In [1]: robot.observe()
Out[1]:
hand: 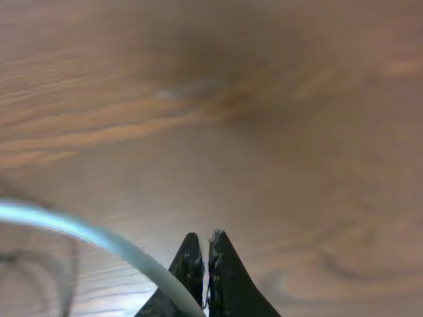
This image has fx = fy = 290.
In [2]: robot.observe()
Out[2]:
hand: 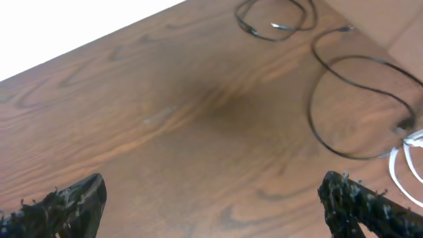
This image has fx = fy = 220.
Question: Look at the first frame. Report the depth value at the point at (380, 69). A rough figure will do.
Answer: 358 mm.

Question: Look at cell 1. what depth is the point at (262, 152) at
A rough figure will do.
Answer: 335 mm.

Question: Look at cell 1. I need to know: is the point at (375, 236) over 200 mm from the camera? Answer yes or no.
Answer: Yes.

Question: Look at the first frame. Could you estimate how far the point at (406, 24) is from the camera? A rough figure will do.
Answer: 368 mm.

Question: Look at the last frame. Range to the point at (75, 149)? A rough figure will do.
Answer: 446 mm.

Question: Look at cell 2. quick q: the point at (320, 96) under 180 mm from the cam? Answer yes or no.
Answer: No.

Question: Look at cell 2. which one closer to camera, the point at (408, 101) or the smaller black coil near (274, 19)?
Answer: The point at (408, 101).

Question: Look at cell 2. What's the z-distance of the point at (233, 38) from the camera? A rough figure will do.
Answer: 528 mm.

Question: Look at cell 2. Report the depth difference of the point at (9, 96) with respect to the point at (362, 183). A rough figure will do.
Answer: 164 mm.

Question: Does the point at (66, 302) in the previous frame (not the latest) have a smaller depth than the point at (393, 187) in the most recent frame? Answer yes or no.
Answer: Yes.

